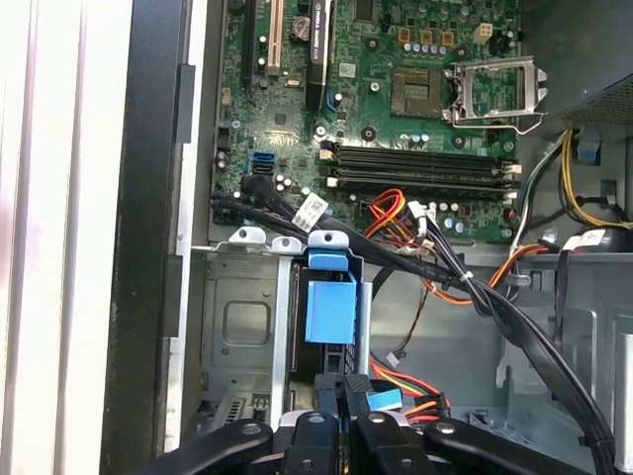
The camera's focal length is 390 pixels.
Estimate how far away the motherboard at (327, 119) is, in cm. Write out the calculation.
Physical span ≈ 22.6 cm
Opposite edges: (219, 119), (504, 121)
Span in pixels = √((504 − 219)² + (121 − 119)²) = 285 px
Depth = focal length × physical span ÷ span in pixels = 390 × 22.6 ÷ 285 = 30.9 cm
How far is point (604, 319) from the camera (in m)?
0.23
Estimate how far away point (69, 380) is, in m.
0.31
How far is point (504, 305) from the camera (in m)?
0.25
